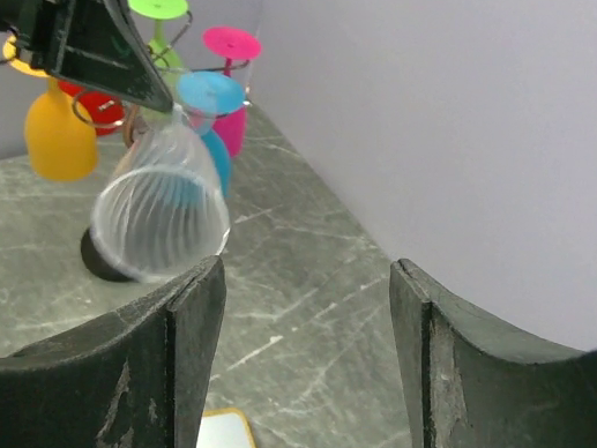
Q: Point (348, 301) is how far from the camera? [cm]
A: I'd estimate 78.8 centimetres.
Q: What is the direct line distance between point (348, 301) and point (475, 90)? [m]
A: 0.399 metres
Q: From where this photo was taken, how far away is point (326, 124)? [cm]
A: Roughly 88.5 centimetres.
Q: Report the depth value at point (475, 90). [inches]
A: It's about 23.8 inches away.
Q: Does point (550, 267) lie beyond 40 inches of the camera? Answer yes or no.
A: no
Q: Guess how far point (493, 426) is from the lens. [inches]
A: The depth is 2.6 inches.
